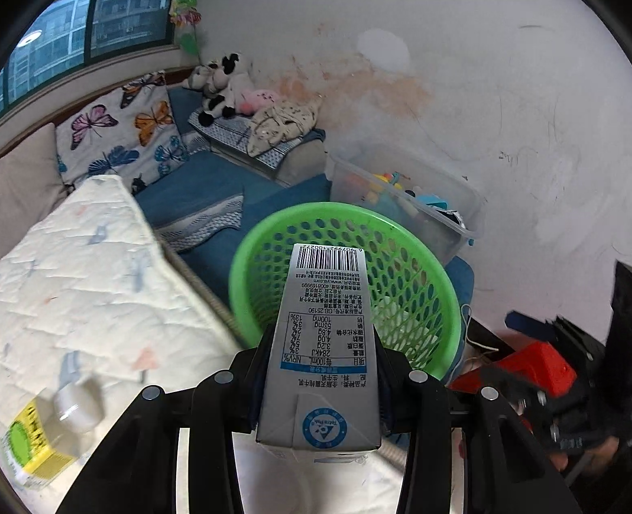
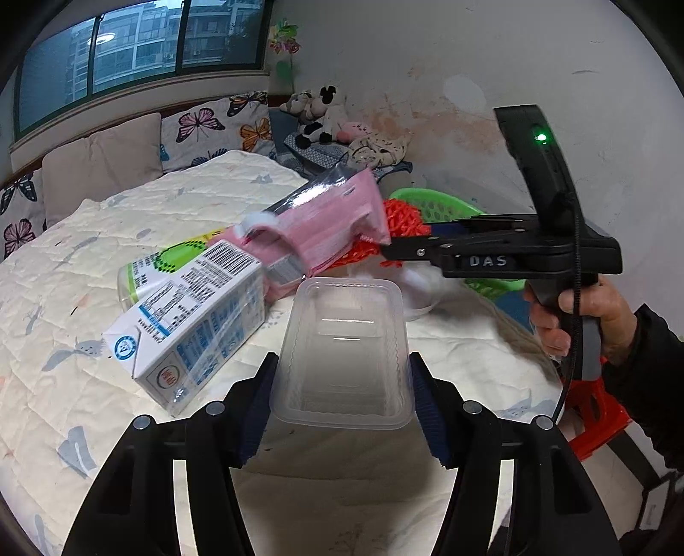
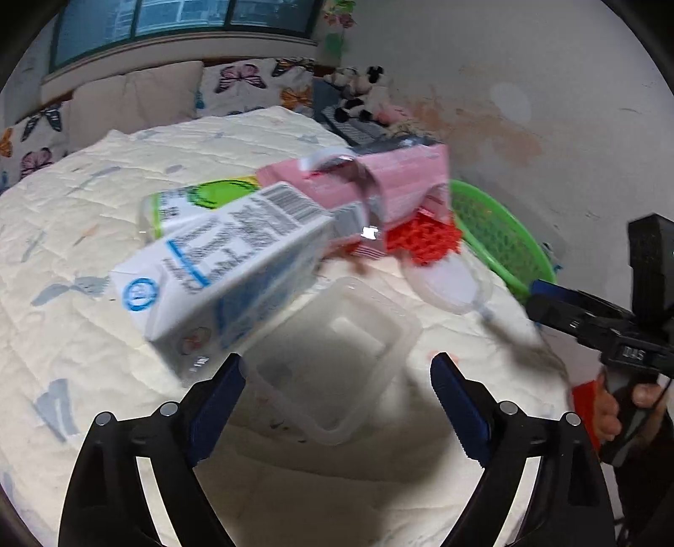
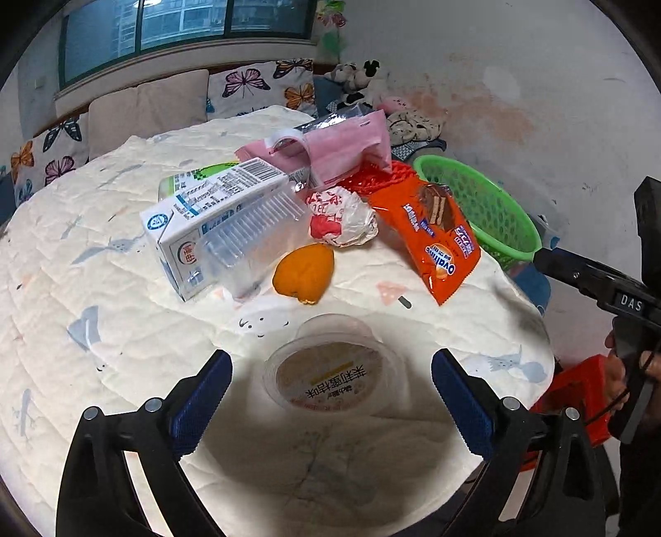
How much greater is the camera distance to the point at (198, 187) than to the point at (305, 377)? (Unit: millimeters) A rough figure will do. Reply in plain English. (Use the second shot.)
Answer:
The difference in camera distance, the point at (198, 187) minus the point at (305, 377), is 260 mm.
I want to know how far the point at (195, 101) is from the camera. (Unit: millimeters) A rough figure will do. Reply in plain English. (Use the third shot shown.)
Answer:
Looking through the camera, the point at (195, 101) is about 717 mm away.
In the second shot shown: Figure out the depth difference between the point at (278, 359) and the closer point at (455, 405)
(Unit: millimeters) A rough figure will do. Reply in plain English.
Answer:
The difference in camera distance, the point at (278, 359) minus the point at (455, 405), is 42 mm.
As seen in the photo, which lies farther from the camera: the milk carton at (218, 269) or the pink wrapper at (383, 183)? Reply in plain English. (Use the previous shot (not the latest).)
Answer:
Of the milk carton at (218, 269) and the pink wrapper at (383, 183), the more distant from the viewpoint is the pink wrapper.
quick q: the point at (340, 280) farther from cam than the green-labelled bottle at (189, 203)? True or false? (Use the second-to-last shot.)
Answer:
True.
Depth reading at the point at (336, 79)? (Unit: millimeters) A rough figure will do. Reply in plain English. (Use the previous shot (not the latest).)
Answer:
The camera sees the point at (336, 79) at a depth of 1054 mm.
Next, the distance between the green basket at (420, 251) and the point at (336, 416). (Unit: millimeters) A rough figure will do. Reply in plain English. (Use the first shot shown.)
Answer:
The distance separating the green basket at (420, 251) and the point at (336, 416) is roughly 304 mm.
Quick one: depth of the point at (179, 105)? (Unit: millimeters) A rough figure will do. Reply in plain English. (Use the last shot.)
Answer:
From where the picture was taken, the point at (179, 105) is about 736 mm away.
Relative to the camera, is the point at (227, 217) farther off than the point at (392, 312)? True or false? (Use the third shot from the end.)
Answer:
True.
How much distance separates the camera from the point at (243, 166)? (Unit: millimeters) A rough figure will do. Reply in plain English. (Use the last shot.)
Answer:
The range from the camera to the point at (243, 166) is 174 mm.
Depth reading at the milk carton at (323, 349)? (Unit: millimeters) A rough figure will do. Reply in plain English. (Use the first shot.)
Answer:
The distance from the camera to the milk carton at (323, 349) is 92 mm.
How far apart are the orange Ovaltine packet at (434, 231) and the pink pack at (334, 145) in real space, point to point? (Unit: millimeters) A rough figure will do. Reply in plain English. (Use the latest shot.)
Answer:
A straight line from the orange Ovaltine packet at (434, 231) to the pink pack at (334, 145) would be 112 mm long.
